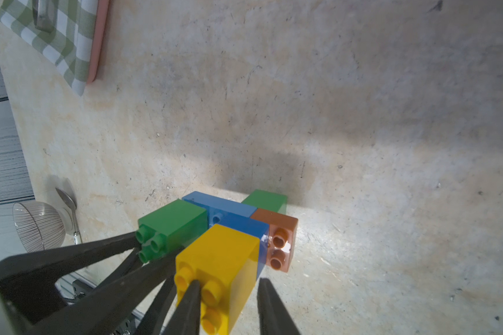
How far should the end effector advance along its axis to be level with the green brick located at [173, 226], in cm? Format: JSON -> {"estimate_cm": 3.1}
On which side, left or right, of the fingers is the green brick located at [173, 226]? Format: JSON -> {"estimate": "left"}
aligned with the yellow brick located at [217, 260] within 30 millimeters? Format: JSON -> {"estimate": true}
